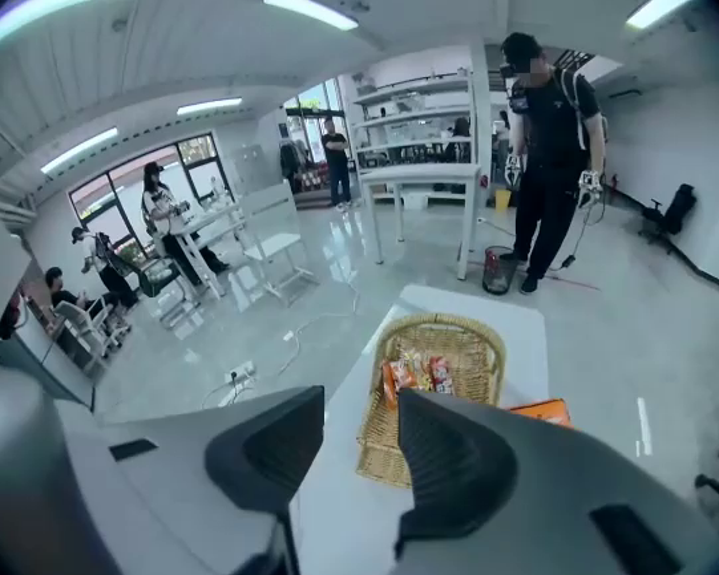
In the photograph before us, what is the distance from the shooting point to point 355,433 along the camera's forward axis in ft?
1.255

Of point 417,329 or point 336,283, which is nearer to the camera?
point 417,329

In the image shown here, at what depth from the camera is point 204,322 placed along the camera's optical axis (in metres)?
1.594

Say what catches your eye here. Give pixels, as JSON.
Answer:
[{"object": "white marble-look table", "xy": [335, 522]}]

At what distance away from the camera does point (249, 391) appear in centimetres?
96.6

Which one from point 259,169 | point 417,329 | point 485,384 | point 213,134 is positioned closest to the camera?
point 485,384

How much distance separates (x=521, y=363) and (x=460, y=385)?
324 mm

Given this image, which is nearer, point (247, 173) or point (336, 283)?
point (336, 283)

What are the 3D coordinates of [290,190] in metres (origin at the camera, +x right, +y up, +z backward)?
(-0.475, 0.669, -1.267)

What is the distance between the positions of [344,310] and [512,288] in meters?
1.210

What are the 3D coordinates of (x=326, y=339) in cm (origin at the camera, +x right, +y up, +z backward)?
(-20.5, -31.8, -119.6)

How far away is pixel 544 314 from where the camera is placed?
0.984 m

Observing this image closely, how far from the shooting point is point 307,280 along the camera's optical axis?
5.891 ft

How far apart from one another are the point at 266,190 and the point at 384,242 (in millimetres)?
1322

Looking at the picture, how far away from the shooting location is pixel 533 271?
110.6cm

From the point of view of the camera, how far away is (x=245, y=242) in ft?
8.243

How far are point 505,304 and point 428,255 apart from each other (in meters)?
1.240

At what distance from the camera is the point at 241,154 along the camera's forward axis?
4137mm
